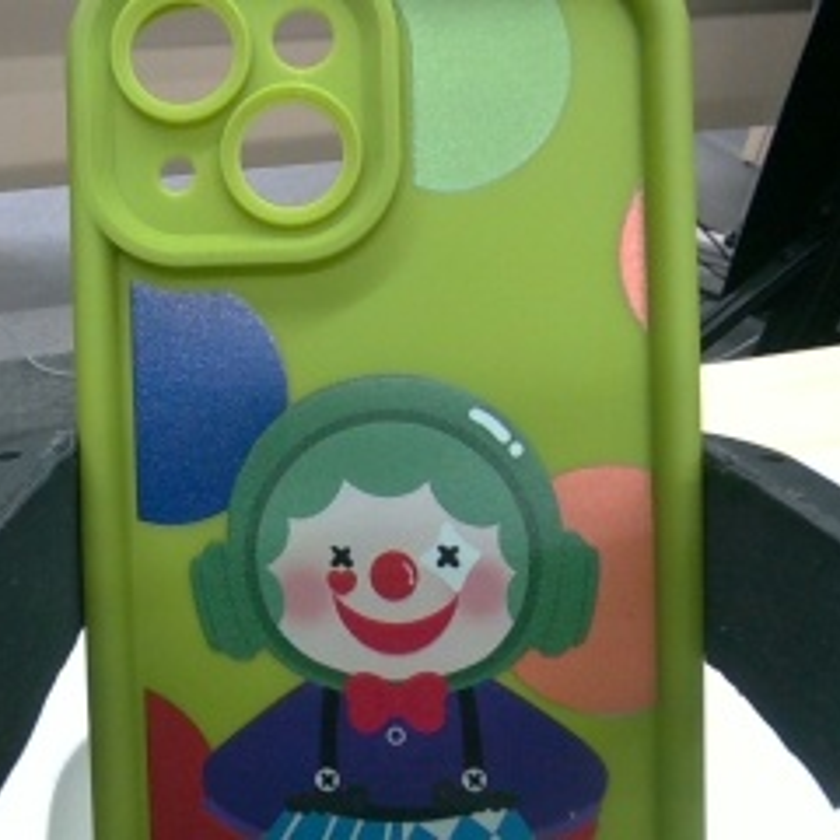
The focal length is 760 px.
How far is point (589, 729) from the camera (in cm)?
8.9
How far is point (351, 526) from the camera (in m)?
0.088
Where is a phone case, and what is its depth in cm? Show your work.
Location: (383, 323)
Edges: (82, 424), (694, 415)
Size in the image = √((694 - 82)² + (424 - 415)²) = 612 px
Actual size ≈ 7.1 cm
Depth = focal length · actual size / size in the image = 760 · 7.1 / 612 = 8.8 cm
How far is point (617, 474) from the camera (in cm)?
8.8
